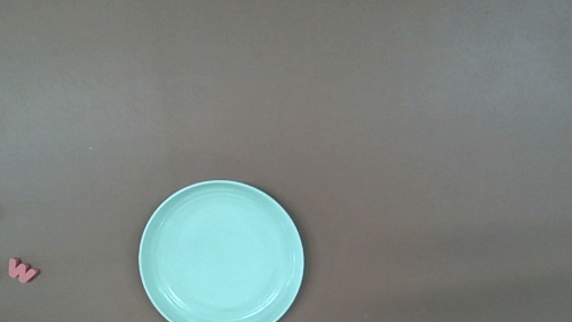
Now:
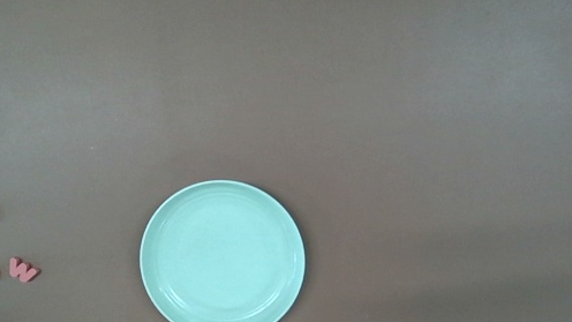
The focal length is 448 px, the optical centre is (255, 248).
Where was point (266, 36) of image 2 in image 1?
[265, 36]
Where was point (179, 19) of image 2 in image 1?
[177, 19]
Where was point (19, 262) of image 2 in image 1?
[18, 263]
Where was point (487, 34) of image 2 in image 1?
[485, 33]
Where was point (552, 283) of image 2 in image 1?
[552, 282]
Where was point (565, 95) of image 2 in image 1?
[564, 94]
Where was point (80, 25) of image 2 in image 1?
[78, 26]
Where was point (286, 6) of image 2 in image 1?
[284, 6]
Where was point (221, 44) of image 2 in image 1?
[220, 44]
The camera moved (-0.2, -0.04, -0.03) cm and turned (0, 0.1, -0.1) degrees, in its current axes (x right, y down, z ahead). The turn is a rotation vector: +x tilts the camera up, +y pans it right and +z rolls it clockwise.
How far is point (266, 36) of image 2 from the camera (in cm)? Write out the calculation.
Match in image 1: (265, 36)
Lens distortion: small
Without the rotation = (265, 36) rotated by (0, -0.1, 0.1) degrees = (265, 36)
Parallax in x = 265 - 266 = -1 px, too small to triangulate
Depth ≈ 50.6 cm
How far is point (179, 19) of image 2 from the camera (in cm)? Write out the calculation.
Match in image 1: (177, 19)
Lens distortion: small
Without the rotation = (177, 19) rotated by (0, -0.1, 0.1) degrees = (177, 19)
Parallax in x = 177 - 179 = -2 px, too small to triangulate
Depth ≈ 50.6 cm
